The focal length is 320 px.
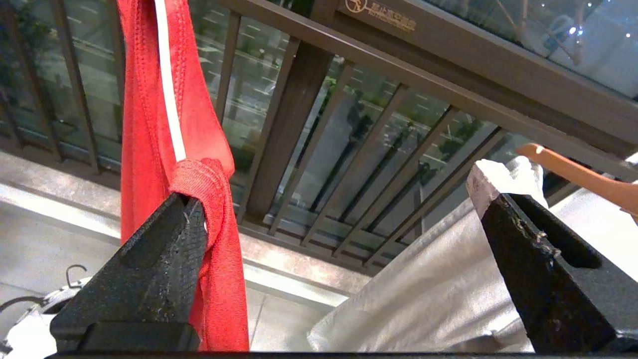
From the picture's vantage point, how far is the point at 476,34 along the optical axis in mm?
605

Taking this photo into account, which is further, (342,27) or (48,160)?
(48,160)

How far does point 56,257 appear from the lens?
1128 mm

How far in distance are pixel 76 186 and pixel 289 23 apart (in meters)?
0.938

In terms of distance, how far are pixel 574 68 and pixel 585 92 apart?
56 millimetres

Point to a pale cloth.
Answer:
(439, 299)

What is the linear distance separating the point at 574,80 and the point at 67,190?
1.428 meters

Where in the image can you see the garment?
(209, 200)

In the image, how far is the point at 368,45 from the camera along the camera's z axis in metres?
0.647

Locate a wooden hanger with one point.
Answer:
(578,174)

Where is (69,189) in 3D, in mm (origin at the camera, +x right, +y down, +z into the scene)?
(-833, 35, 1054)

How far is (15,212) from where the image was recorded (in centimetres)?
115.6

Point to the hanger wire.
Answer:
(169, 99)

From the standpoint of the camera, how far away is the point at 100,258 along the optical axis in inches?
45.46

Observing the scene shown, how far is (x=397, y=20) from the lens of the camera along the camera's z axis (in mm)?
609

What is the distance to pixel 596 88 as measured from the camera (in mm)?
646

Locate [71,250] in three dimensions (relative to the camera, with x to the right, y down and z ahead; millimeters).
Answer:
(-899, 257, 1148)

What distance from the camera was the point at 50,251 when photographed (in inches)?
44.55

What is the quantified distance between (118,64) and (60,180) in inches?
22.27
